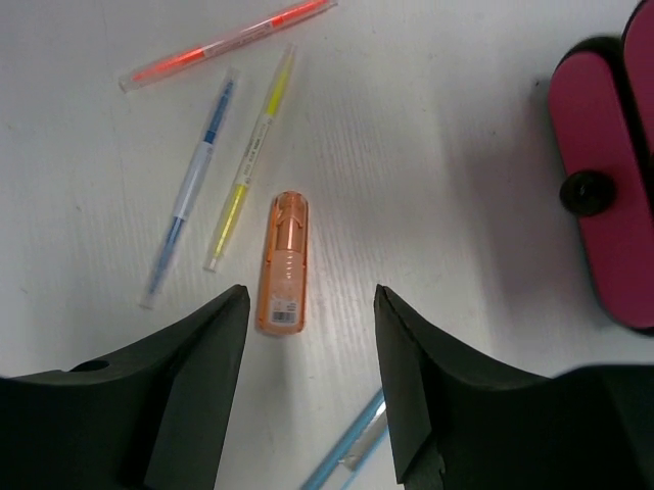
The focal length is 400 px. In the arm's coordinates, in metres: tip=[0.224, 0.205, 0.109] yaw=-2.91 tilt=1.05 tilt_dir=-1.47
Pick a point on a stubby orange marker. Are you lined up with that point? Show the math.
Stubby orange marker: pixel (284, 262)
Where the gripper would land, going straight down: (284, 300)
Gap right in the image ≈ 0.000 m
Gap up in the image ≈ 0.022 m
Image right, in the arm's axes = (cos(yaw), sin(yaw)) = (cos(-2.91), sin(-2.91)) = (-0.973, -0.230)
Image up, in the arm's axes = (-sin(yaw), cos(yaw)) = (0.230, -0.973)
Move = gap right × image right + gap up × image up = 0.000 × (-0.973, -0.230) + 0.022 × (0.230, -0.973) = (0.005, -0.021) m
Goal = tip + move = (0.224, 0.205) + (0.005, -0.021) = (0.229, 0.184) m
Distance to move = √(0.005² + (-0.021)²) = 0.022 m
Lined up (within 0.02 m)? 0.022 ≥ 0.02, so no
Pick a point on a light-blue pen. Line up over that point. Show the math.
Light-blue pen: pixel (352, 444)
Where the gripper would land, going straight down: (284, 300)
Gap right in the image ≈ 0.043 m
Gap up in the image ≈ -0.086 m
Image right, in the arm's axes = (cos(yaw), sin(yaw)) = (cos(-2.91), sin(-2.91)) = (-0.973, -0.230)
Image up, in the arm's axes = (-sin(yaw), cos(yaw)) = (0.230, -0.973)
Move = gap right × image right + gap up × image up = 0.043 × (-0.973, -0.230) + (-0.086) × (0.230, -0.973) = (-0.062, 0.074) m
Goal = tip + move = (0.224, 0.205) + (-0.062, 0.074) = (0.162, 0.279) m
Distance to move = √((-0.062)² + 0.074²) = 0.097 m
Lined up to begin with (within 0.02 m)? 0.097 ≥ 0.02, so no
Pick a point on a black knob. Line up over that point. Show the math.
Black knob: pixel (585, 192)
Where the gripper would land, going straight down: (284, 300)
Gap right in the image ≈ 0.181 m
Gap up in the image ≈ 0.067 m
Image right, in the arm's axes = (cos(yaw), sin(yaw)) = (cos(-2.91), sin(-2.91)) = (-0.973, -0.230)
Image up, in the arm's axes = (-sin(yaw), cos(yaw)) = (0.230, -0.973)
Move = gap right × image right + gap up × image up = 0.181 × (-0.973, -0.230) + 0.067 × (0.230, -0.973) = (-0.161, -0.107) m
Goal = tip + move = (0.224, 0.205) + (-0.161, -0.107) = (0.063, 0.098) m
Distance to move = √((-0.161)² + (-0.107)²) = 0.193 m
Lined up to begin with (within 0.02 m)? 0.193 ≥ 0.02, so no
